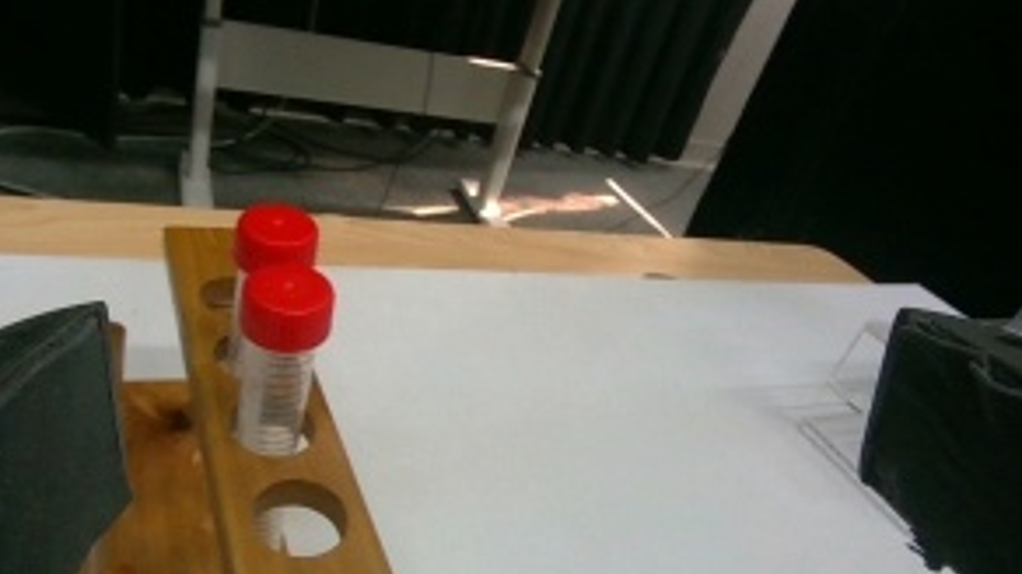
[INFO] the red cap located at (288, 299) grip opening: 1.9 centimetres
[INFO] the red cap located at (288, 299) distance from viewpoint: 16.8 centimetres
